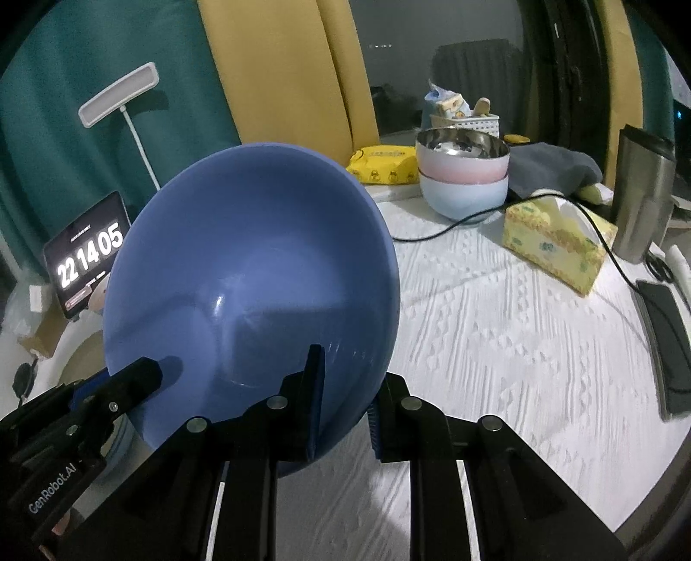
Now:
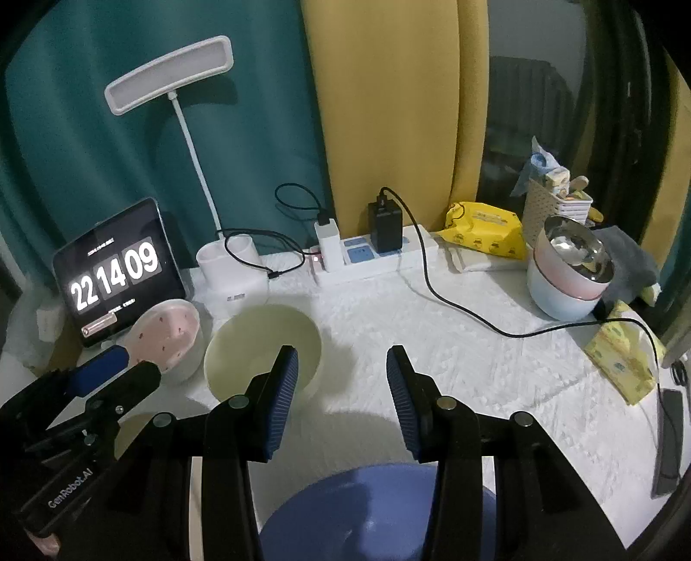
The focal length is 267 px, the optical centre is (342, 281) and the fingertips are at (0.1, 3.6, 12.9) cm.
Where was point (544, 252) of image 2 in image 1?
[423, 156]
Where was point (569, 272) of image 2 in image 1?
[447, 160]
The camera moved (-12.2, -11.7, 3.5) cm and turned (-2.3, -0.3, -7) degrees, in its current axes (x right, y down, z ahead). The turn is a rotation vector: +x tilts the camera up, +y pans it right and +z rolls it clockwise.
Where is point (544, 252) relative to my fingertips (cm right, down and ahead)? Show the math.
In image 1: (423, 156)
Lens distortion: too large to triangulate
Estimated depth: about 24.0 cm
Right of the camera: about 23.3 cm
Down from the camera: about -3.4 cm
From the fingertips = (right, down, depth) - fingertips = (23.3, -3.4, 24.0) - (0.1, 3.6, 12.9) = (23.2, -7.0, 11.1) cm
If I closed now, would that point be between the fingertips? no
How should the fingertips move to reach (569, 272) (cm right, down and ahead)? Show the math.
In image 1: (447, 160)
Lens distortion: too large to triangulate
Estimated depth: about 20.8 cm
Right of the camera: about 24.3 cm
Down from the camera: about -0.9 cm
From the fingertips = (right, down, depth) - fingertips = (24.3, -0.9, 20.8) - (0.1, 3.6, 12.9) = (24.2, -4.5, 7.9) cm
If I closed now, would that point be between the fingertips? no
